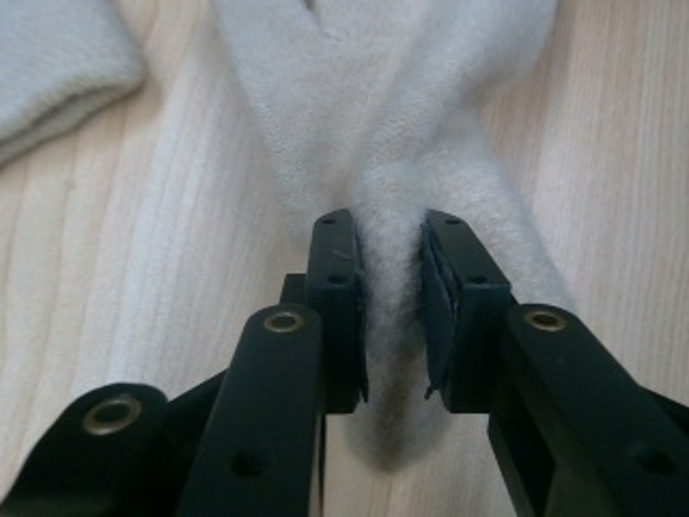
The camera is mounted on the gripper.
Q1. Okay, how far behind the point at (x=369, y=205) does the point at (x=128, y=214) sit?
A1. by 0.044 m

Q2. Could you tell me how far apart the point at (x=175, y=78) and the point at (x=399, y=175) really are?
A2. Around 0.100 m, point to point.

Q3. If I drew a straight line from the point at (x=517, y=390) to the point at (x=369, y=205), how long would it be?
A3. My estimate is 0.054 m.

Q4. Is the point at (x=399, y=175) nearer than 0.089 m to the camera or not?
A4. No.

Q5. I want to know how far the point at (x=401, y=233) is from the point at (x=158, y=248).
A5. About 0.086 m apart.

